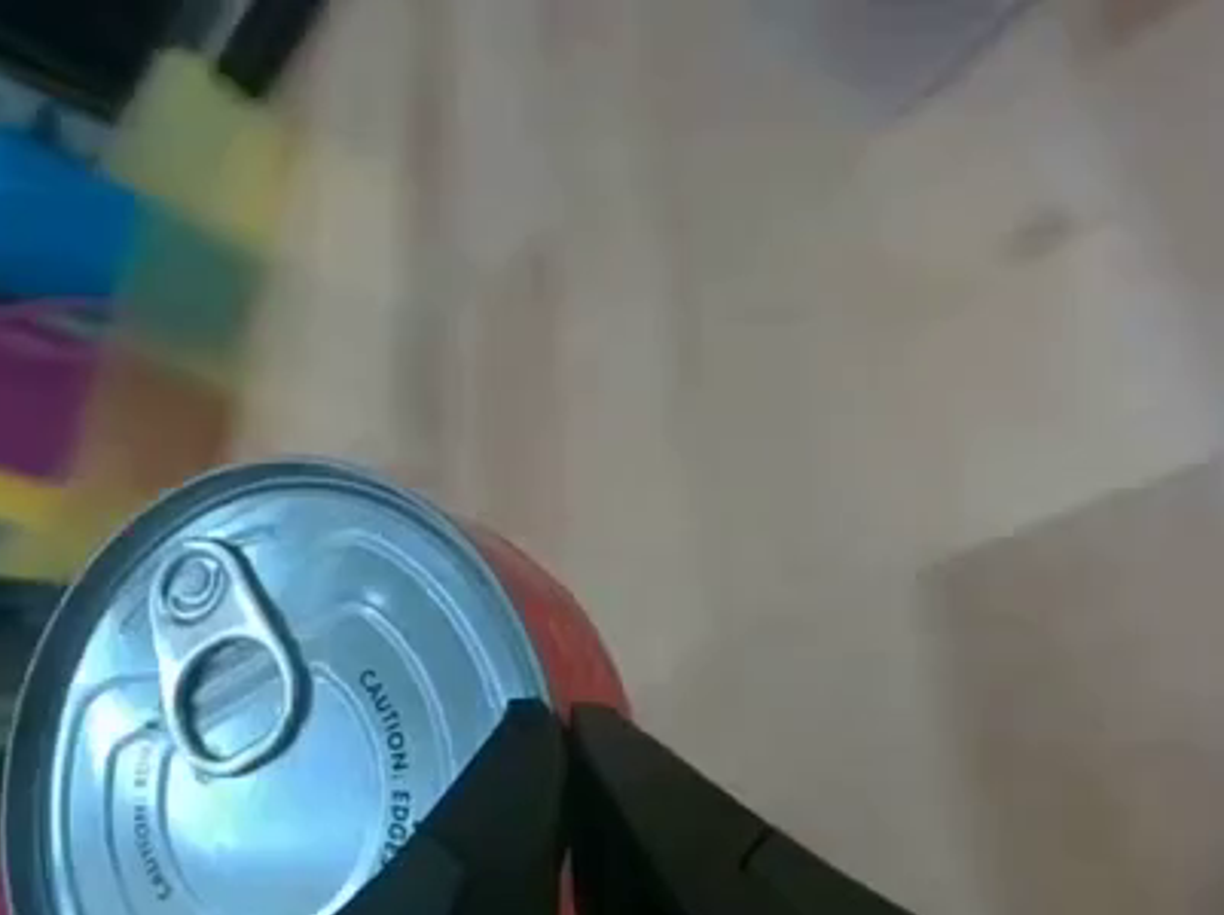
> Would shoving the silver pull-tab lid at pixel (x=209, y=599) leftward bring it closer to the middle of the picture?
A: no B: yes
A
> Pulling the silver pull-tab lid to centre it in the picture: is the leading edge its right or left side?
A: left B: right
B
